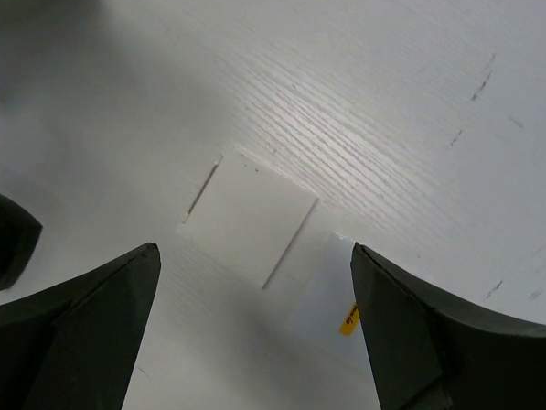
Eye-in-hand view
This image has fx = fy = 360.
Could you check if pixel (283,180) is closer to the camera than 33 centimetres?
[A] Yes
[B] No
A
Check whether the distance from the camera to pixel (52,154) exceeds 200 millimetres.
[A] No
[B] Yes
B
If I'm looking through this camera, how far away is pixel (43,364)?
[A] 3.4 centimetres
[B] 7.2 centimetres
B
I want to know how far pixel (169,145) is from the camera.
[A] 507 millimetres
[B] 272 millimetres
B
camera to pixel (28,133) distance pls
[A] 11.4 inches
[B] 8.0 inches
A
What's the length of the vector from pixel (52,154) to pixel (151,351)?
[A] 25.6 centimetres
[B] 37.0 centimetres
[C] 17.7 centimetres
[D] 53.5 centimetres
C
